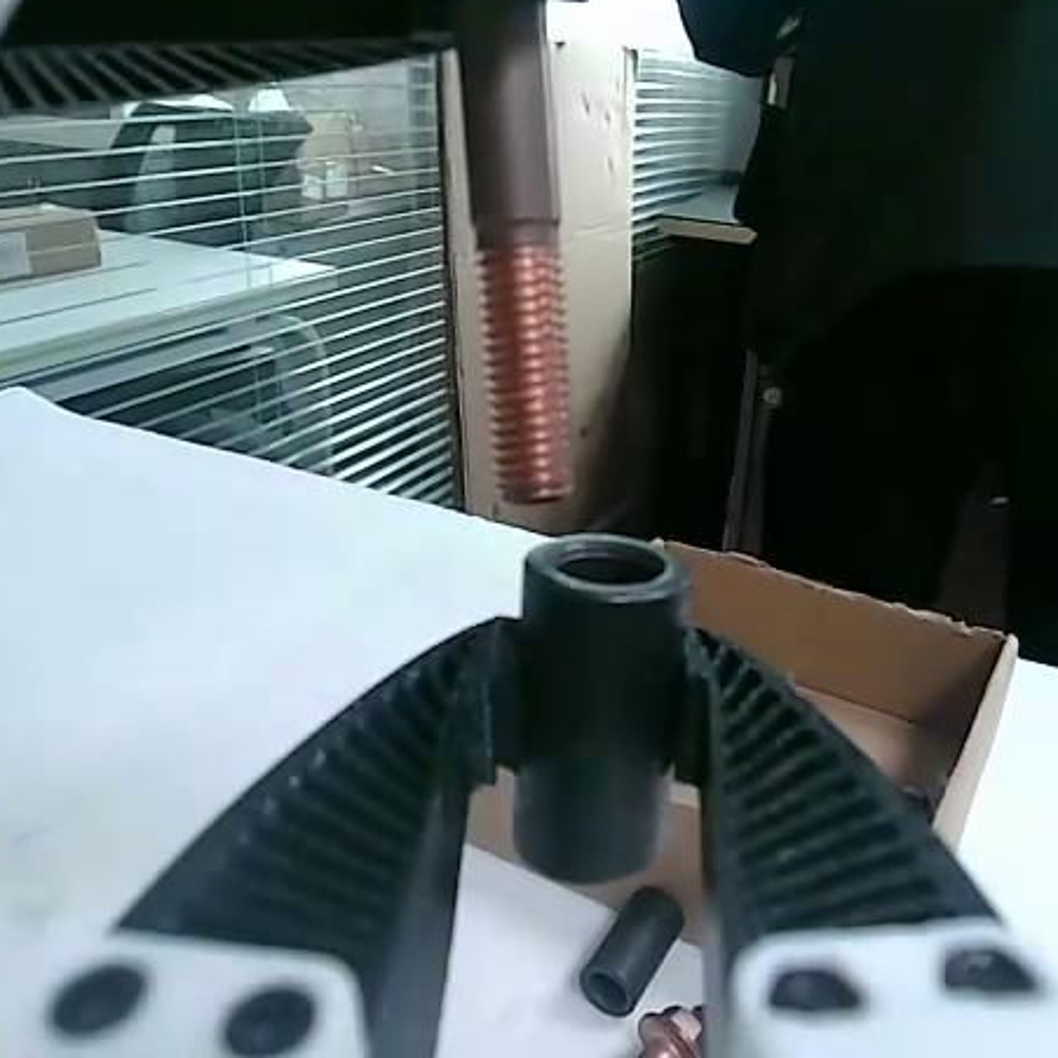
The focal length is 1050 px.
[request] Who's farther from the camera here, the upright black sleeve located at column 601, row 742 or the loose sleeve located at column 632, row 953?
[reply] The loose sleeve
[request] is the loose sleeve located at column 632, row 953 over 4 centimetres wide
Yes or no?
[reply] No
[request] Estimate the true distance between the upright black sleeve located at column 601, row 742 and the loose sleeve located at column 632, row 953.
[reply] 0.197 metres
